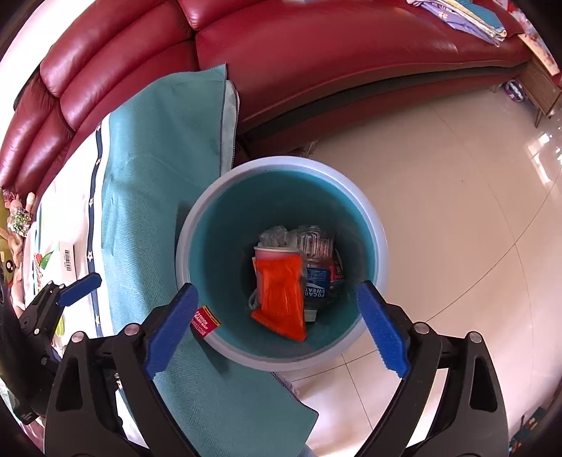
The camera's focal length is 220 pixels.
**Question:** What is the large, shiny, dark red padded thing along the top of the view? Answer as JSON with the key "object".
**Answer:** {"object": "sofa"}

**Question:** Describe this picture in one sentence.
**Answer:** A gripper with two blue-tipped black fingers is held over a round tub with a few items in it, next to a cloth-covered surface and a dark red sofa on a tiled floor.

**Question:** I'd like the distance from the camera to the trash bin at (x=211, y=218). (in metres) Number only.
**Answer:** 0.271

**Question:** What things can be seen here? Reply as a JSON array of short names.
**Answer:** ["dark red sofa", "round tub", "orange packet", "clear plastic items", "teal cloth", "tiled floor", "black gripper fingers with blue pads"]

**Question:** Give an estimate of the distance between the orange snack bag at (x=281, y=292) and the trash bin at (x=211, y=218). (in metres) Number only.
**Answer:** 0.132

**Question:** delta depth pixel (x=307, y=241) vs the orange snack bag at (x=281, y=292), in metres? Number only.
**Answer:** 0.070

